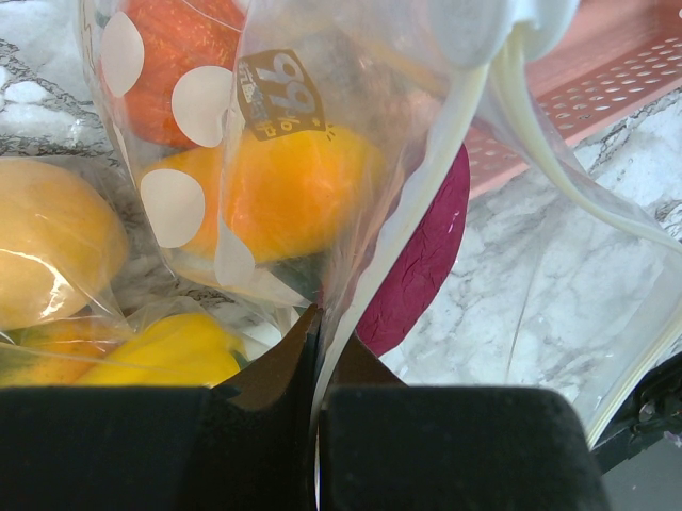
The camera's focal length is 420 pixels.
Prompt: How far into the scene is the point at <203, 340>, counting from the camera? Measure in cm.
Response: roughly 19.9 cm

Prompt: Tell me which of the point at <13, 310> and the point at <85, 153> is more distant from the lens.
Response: the point at <85, 153>

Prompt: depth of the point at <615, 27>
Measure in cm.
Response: roughly 32.8 cm

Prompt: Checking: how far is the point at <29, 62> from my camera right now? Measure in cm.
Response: roughly 20.5 cm

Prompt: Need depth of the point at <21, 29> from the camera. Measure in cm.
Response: roughly 20.1 cm

